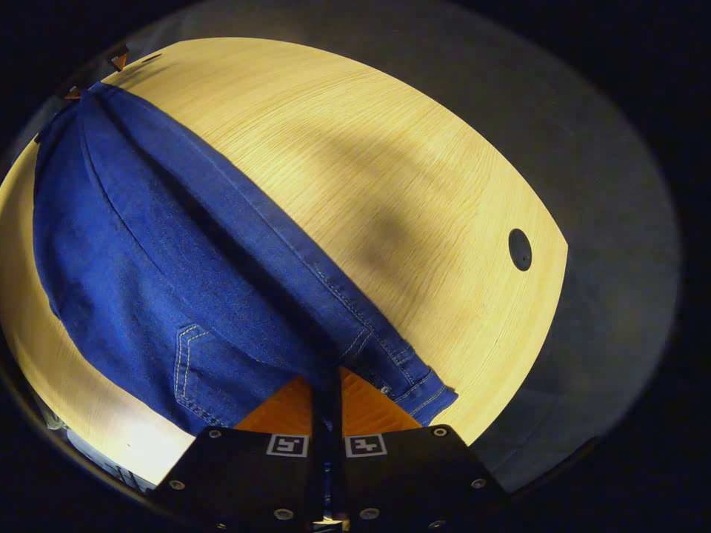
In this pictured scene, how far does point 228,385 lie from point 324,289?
97 mm

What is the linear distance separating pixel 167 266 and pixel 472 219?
258mm

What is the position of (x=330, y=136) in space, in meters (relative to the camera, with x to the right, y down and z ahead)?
(-0.017, -0.124, 0.171)

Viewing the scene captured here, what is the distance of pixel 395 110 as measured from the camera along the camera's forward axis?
208mm

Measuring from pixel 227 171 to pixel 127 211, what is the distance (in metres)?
0.084

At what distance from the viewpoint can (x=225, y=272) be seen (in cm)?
12.2

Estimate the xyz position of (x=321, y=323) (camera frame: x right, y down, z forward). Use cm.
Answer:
(-2.1, 4.0, 14.1)

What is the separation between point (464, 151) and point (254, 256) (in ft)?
0.881

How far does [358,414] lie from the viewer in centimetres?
8.5

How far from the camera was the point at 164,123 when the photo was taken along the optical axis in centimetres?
11.7

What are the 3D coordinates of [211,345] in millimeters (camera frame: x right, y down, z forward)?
(-89, 57, 121)

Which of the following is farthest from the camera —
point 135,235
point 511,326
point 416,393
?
point 511,326

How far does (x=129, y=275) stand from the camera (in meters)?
0.106

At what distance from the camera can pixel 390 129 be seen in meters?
0.197

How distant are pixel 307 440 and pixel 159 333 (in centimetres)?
12.9

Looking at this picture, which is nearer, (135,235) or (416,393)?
(135,235)

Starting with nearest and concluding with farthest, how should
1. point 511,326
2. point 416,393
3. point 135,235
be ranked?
point 135,235
point 416,393
point 511,326

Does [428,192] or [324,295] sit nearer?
[324,295]

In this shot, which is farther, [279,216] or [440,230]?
[440,230]

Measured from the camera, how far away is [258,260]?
0.134 meters

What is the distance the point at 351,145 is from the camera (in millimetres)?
176

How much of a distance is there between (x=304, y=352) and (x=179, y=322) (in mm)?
85

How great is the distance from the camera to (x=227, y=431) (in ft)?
0.179
